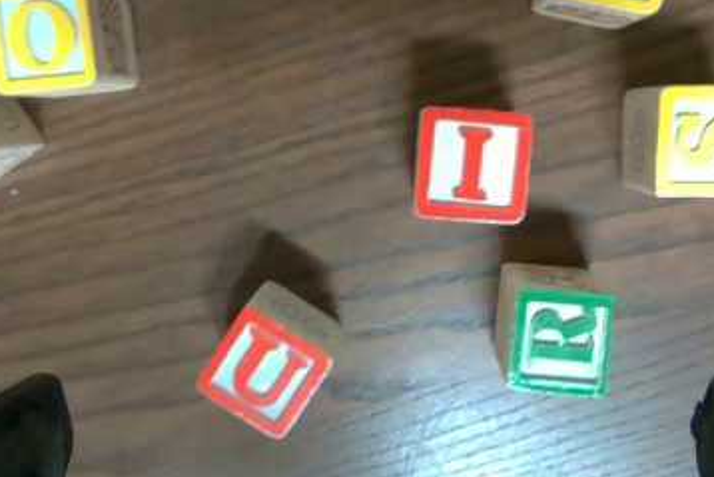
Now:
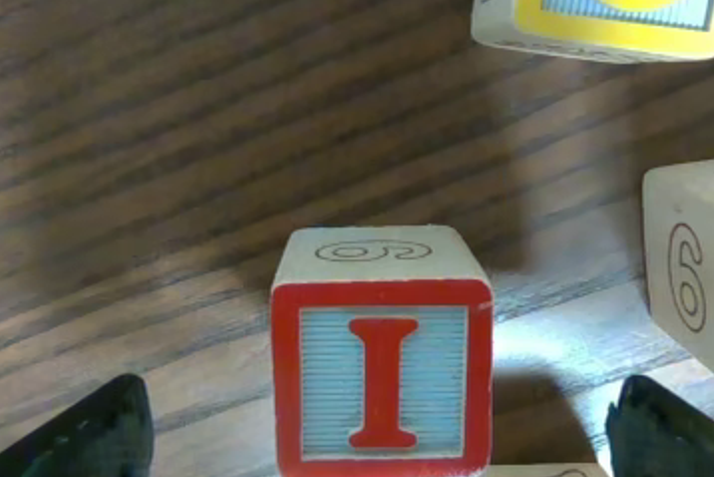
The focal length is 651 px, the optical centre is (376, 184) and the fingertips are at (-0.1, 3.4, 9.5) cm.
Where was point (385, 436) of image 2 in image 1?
[471, 192]
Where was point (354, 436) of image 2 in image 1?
[455, 190]
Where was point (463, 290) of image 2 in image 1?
[517, 118]
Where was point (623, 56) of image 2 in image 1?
[609, 16]
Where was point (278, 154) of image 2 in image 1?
[420, 64]
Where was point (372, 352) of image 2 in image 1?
[469, 146]
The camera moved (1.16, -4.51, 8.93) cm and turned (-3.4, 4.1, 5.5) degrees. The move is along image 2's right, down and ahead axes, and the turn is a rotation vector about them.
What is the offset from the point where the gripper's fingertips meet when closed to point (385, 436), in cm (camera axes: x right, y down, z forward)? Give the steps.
In image 1: (471, 192)
Lens distortion: small
Without the rotation = (471, 192) rotated by (3.4, -4.1, -5.5) degrees = (422, 147)
Shift in y = 147 - 436 = -289 px
Pixels from centre = 147 - 184 = -37 px
Depth = (focal length · move down - pixels from centre · move ahead) / shift = (651 · (-4.51) - (-37) · 8.93) / (-289) = (-2936.01 - (-330.41)) / (-289) = -2605.6 / (-289) = 9.0 cm
Right of the camera = (x - centre x) · depth / focal length = (385 - 376) · 9.0 / 651 = 0.1 cm
Down from the camera = (y - centre y) · depth / focal length = (436 - 184) · 9.0 / 651 = 3.5 cm
From the fingertips = (right, down, depth) - fingertips = (0.1, 3.5, 9.0) - (-0.1, 3.4, 9.5) = (0.2, 0.1, -0.5) cm
Is that point where the fingertips would close? yes
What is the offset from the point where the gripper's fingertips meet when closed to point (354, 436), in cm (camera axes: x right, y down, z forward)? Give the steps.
In image 1: (455, 190)
Lens distortion: small
Without the rotation = (455, 190) rotated by (3.4, -4.1, -5.5) degrees = (407, 146)
Shift in y = 146 - 436 = -290 px
Pixels from centre = 146 - 184 = -38 px
Depth = (focal length · move down - pixels from centre · move ahead) / shift = (651 · (-4.51) - (-38) · 8.93) / (-290) = (-2936.01 - (-339.34)) / (-290) = -2596.67 / (-290) = 9.0 cm
Right of the camera = (x - centre x) · depth / focal length = (354 - 376) · 9.0 / 651 = -0.3 cm
Down from the camera = (y - centre y) · depth / focal length = (436 - 184) · 9.0 / 651 = 3.5 cm
From the fingertips = (right, down, depth) - fingertips = (-0.3, 3.5, 9.0) - (-0.1, 3.4, 9.5) = (-0.2, 0.1, -0.5) cm
Is that point where the fingertips would close? yes
